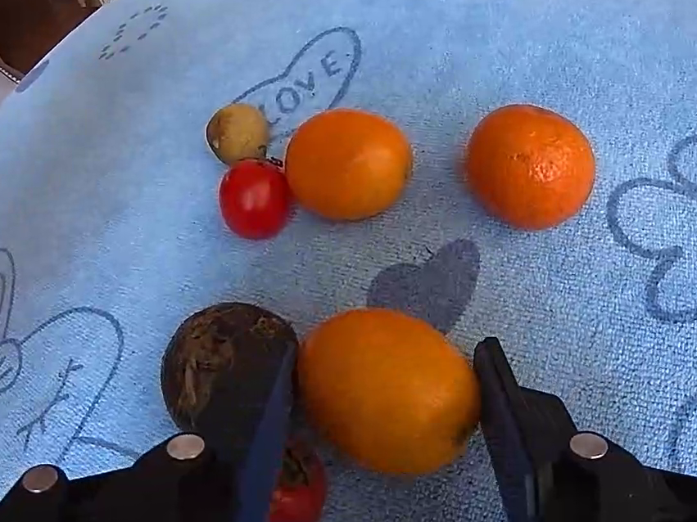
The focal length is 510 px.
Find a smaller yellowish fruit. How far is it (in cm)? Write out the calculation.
Location: (235, 131)
Endpoints: (206, 139), (269, 126)
Apparent size = √((269 − 206)² + (139 − 126)²) = 64 px
Physical size ≈ 2.6 cm
Distance = focal length × physical size / apparent size = 510 × 2.6 / 64 = 20.7 cm
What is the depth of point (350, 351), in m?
0.11
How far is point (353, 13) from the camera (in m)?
0.26
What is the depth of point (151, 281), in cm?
17.6
